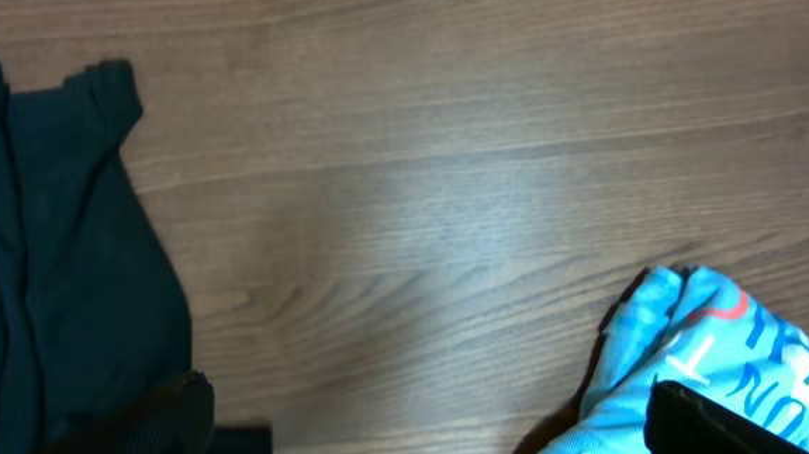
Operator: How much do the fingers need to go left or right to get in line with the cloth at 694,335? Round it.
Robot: For the cloth at 694,335: 19 centimetres right.
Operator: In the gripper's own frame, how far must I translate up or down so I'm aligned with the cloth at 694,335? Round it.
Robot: Move 14 centimetres down.
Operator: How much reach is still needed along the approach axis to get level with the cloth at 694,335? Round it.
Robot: About 19 centimetres.
